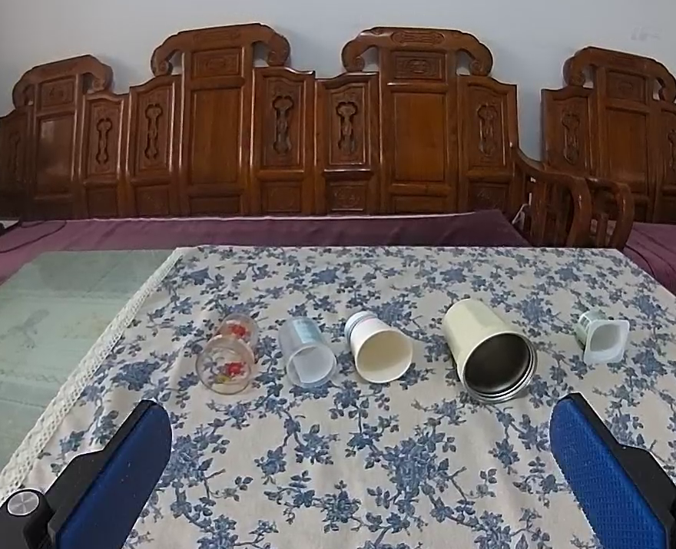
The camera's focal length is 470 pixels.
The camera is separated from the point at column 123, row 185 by 163 cm.
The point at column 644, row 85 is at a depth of 143 cm.
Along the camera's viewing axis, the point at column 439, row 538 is 35 cm out.
